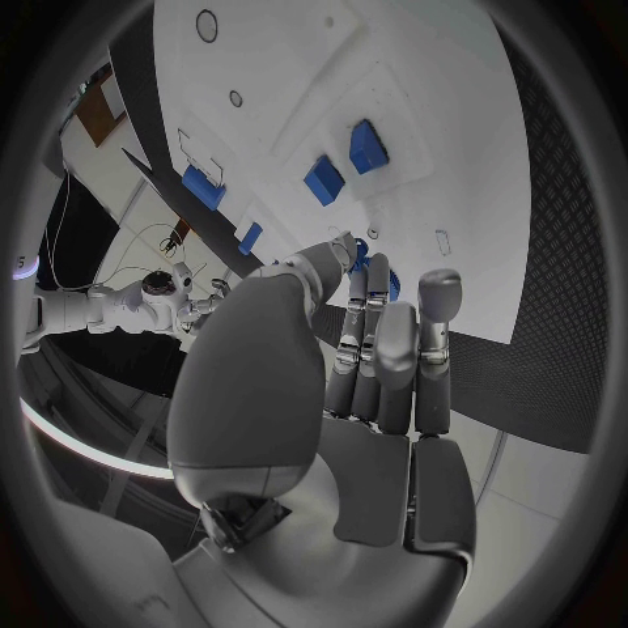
Of the spot at pixel [309, 131] and the spot at pixel [238, 220], the more remote from the camera is the spot at pixel [238, 220].
Seen from the camera, the spot at pixel [274, 212] lies at a depth of 19.2 cm.
From where the picture was taken, the spot at pixel [438, 217] is about 9.0 cm away.
Seen from the camera, the spot at pixel [461, 206] lies at a depth of 7.4 cm.
The estimated depth of the spot at pixel [249, 238] from the camera is 21.4 cm.
The image puts the spot at pixel [246, 127] at a depth of 10.4 cm.
Going straight from the spot at pixel [249, 238] to the spot at pixel [246, 127] covers 12.1 cm.
From the spot at pixel [309, 131] to the spot at pixel [274, 212] it is 11.6 cm.
